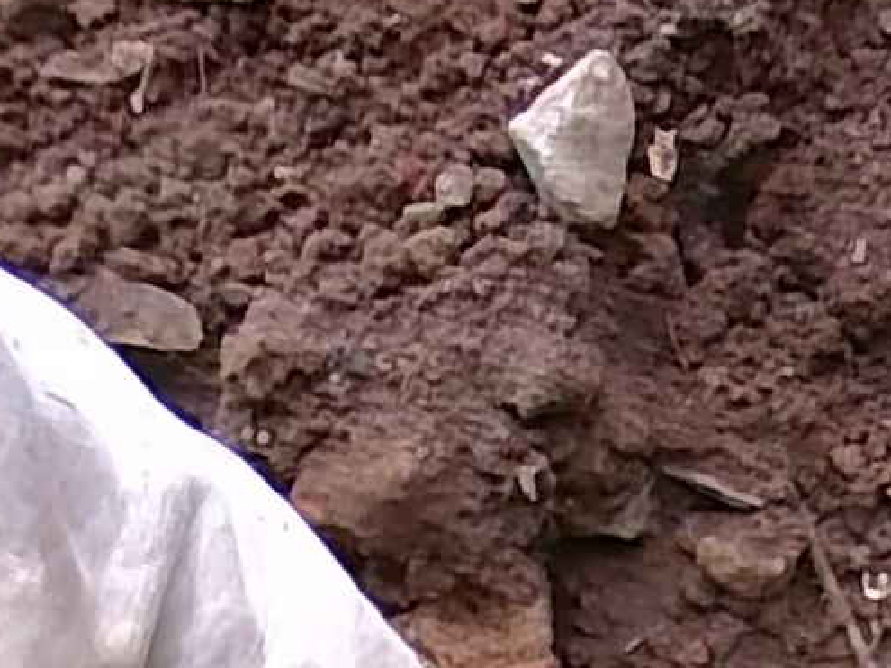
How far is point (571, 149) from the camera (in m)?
0.387
